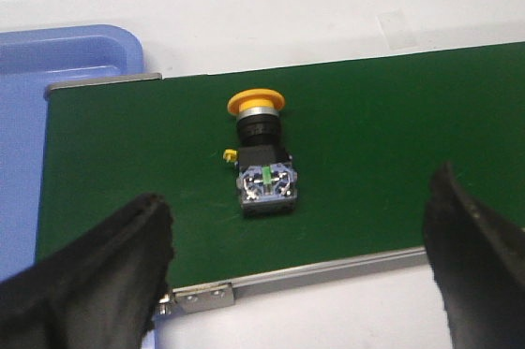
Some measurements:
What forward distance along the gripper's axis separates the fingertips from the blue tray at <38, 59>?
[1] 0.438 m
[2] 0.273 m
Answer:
[2] 0.273 m
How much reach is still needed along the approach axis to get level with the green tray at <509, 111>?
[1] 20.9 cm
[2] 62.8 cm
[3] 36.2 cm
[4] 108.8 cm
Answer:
[1] 20.9 cm
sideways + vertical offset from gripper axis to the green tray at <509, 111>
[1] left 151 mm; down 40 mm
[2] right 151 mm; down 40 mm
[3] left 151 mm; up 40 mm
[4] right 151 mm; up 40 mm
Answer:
[2] right 151 mm; down 40 mm
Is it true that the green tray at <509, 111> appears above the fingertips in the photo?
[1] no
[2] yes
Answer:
[2] yes
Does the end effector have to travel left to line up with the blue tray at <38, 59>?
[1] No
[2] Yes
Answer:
[2] Yes
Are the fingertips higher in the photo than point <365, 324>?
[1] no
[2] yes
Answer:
[2] yes
